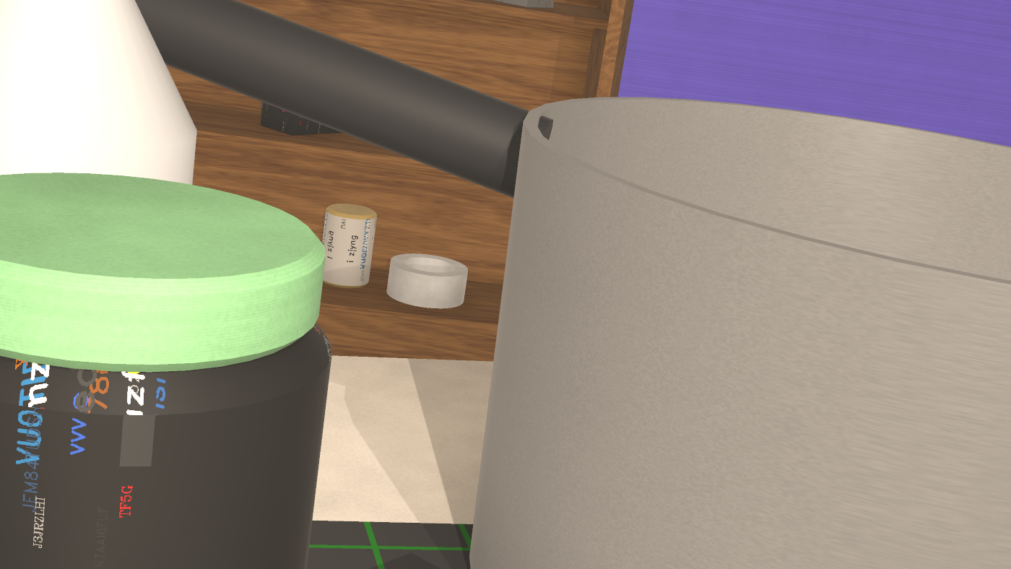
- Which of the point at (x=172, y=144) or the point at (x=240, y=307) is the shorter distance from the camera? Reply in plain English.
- The point at (x=240, y=307), by the look of it.
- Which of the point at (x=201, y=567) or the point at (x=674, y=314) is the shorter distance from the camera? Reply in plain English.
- The point at (x=201, y=567), by the look of it.
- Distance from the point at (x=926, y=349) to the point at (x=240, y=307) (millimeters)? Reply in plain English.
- My estimate is 120 mm.
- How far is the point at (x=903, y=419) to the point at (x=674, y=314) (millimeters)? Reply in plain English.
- Looks like 47 mm.
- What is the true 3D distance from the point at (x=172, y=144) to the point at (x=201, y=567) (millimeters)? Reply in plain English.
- approx 100 mm
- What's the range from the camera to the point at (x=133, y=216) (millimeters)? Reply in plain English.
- Approximately 242 mm.
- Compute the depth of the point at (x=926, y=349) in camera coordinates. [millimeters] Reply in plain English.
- Roughly 247 mm from the viewpoint.
